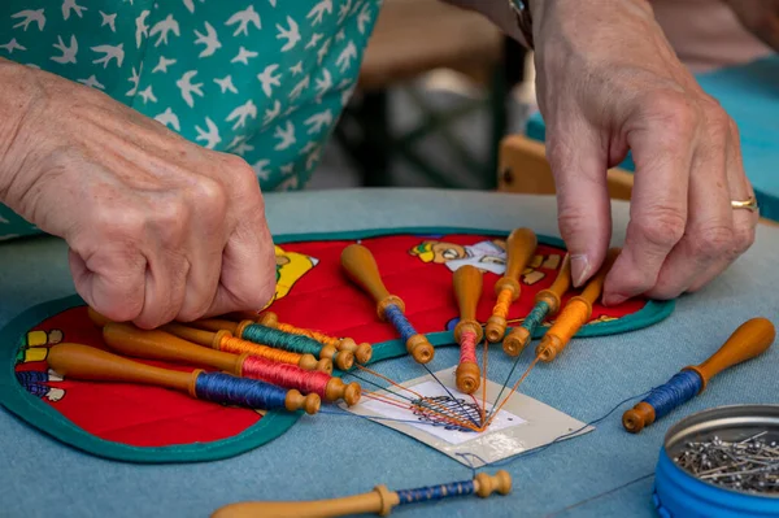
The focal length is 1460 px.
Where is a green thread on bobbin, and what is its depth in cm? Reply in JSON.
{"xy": [282, 340], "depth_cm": 60.7}
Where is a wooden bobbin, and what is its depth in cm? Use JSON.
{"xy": [140, 374], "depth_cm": 58.2}
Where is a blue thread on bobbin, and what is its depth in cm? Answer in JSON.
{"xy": [239, 391], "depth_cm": 56.5}
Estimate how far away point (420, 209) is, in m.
0.81
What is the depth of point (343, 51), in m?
0.85
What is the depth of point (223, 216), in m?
0.59
